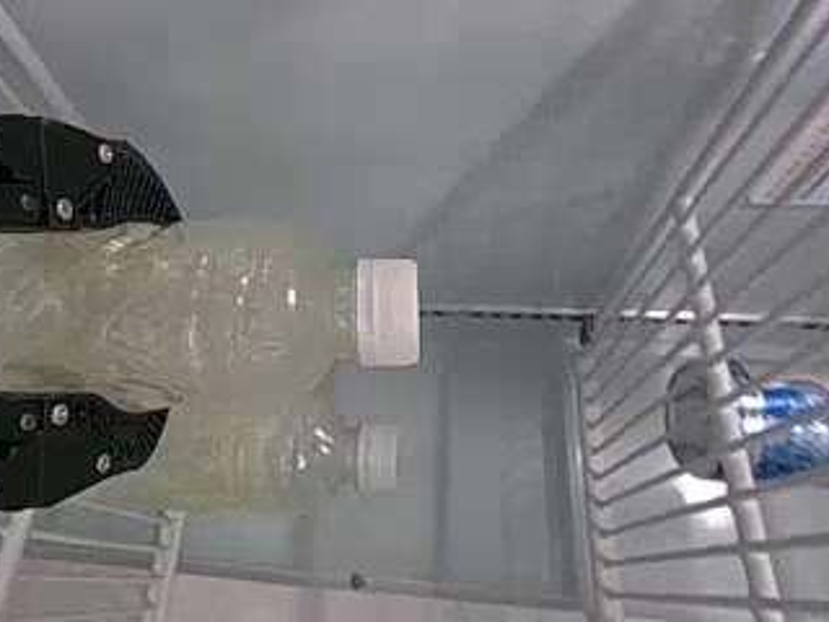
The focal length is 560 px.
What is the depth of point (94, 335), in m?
0.14
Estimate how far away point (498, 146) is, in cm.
25.9
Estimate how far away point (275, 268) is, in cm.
14.7
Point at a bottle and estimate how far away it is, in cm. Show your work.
Pixel: (151, 317)
Edges: (147, 227), (157, 405)
Span in the image = sqrt((157 - 147)**2 + (405 - 227)**2) = 178 px
Actual span ~ 4.8 cm
Distance = focal length * actual span / span in the image = 560 * 4.8 / 178 = 15.1 cm
